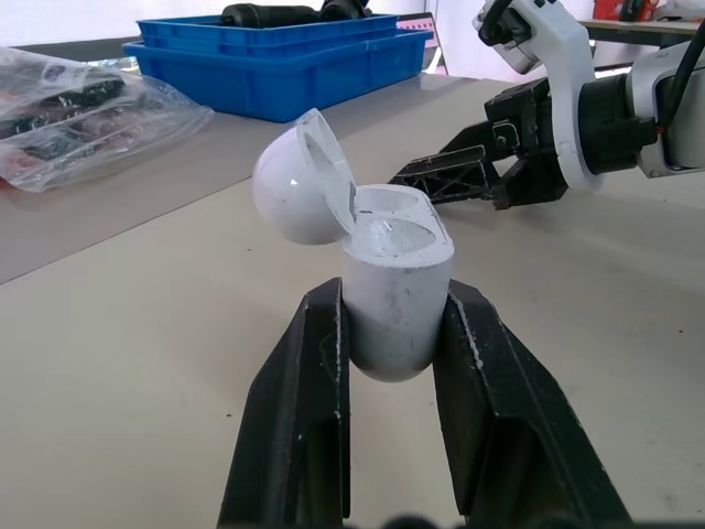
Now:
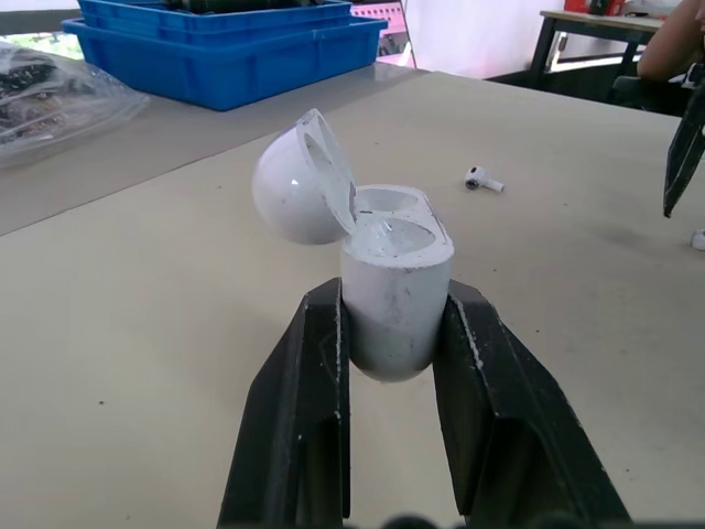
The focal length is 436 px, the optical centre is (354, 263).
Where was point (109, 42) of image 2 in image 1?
[169, 60]
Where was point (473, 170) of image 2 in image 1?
hidden
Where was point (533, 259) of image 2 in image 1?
[645, 256]
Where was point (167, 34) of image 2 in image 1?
[229, 49]
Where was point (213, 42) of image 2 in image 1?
[274, 54]
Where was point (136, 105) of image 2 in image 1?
[201, 118]
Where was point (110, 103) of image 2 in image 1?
[178, 116]
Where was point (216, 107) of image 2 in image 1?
[276, 119]
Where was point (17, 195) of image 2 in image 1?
[102, 206]
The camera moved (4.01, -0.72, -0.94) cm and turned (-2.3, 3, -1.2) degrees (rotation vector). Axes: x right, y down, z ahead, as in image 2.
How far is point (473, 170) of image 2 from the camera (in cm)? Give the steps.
In image 1: hidden, so can't triangulate
Depth ≈ 31.0 cm
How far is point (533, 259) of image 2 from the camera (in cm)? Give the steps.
In image 1: (645, 256)
Lens distortion: small
With the camera's turn undone = (645, 256) rotated by (2.3, -3, 1.2) degrees = (614, 245)
Shift in x = 614 - 533 = 81 px
Pixels from centre = 614 - 354 = 260 px
Depth = (focal length × move right - pixels from centre × move ahead) / shift = (436 × 4.01 - 260 × (-0.94)) / 81 = (1748.36 - (-244.4)) / 81 = 1992.76 / 81 = 24.6 cm
